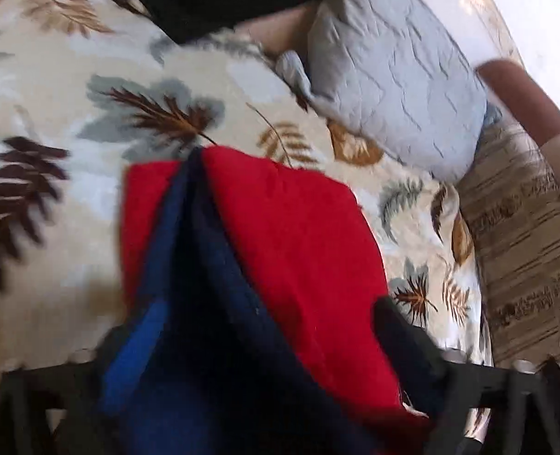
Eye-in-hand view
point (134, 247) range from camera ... 0.156m
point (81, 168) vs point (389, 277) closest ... point (81, 168)
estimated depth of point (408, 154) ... 0.505m
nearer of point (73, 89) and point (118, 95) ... point (73, 89)
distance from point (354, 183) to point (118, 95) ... 0.318m
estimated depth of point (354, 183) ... 0.392m
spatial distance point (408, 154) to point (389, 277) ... 0.286m
